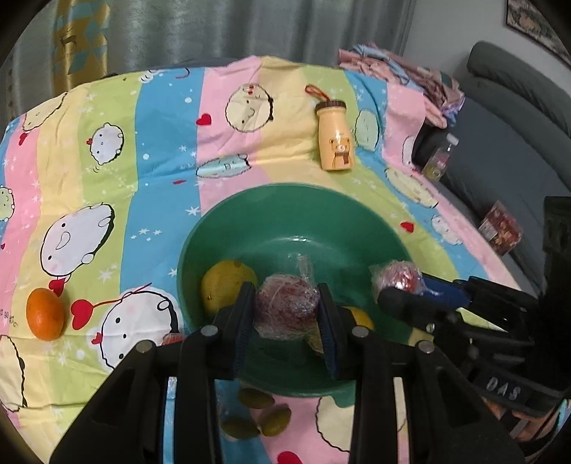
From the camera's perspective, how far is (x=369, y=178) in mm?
442

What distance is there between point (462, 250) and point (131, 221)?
592mm

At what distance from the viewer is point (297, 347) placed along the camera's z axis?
0.19 m

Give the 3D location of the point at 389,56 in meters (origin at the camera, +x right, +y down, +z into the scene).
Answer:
(0.359, -0.612, 0.528)

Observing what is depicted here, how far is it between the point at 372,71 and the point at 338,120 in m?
0.30

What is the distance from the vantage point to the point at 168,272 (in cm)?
23.2

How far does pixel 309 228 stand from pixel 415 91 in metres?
0.54

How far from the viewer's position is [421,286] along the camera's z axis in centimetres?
12.8

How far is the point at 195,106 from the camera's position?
328 mm

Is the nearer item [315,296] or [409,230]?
[315,296]

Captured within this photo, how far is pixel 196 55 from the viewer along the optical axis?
21.30 inches

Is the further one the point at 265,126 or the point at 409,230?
the point at 265,126

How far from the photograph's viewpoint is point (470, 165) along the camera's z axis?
0.47m

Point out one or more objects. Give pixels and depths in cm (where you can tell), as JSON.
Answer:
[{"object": "curtain", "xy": [233, 29]}, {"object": "green basin", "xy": [298, 213], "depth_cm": 26.1}, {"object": "striped bedsheet", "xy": [171, 116], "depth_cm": 31.4}]

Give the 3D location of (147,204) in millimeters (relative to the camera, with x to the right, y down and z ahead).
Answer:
(-221, -44, 306)

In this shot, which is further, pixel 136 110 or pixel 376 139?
pixel 376 139

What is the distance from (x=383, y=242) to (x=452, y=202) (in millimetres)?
488

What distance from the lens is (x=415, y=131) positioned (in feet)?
1.68
